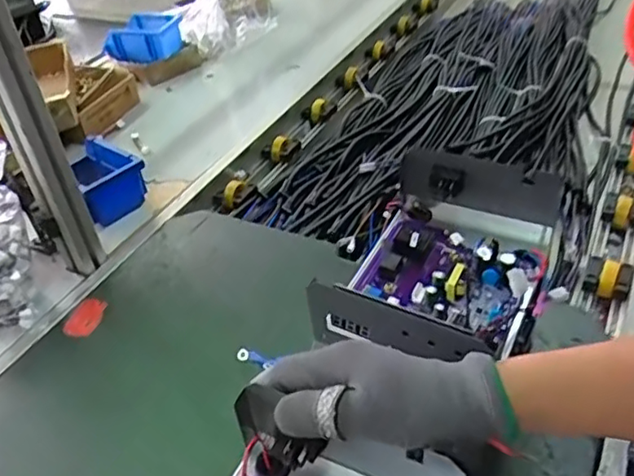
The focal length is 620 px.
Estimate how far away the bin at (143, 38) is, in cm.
131.1
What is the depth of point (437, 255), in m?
0.489
